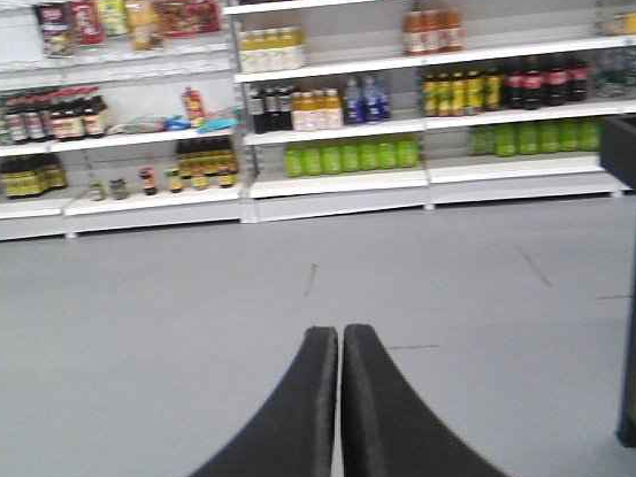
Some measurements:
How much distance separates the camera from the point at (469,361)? 1.66 m
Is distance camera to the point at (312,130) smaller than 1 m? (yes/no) No
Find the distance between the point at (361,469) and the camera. 0.08 m
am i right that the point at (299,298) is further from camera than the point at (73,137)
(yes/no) No
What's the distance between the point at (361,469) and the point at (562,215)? 2.72 m
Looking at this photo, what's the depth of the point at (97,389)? 1.75 m
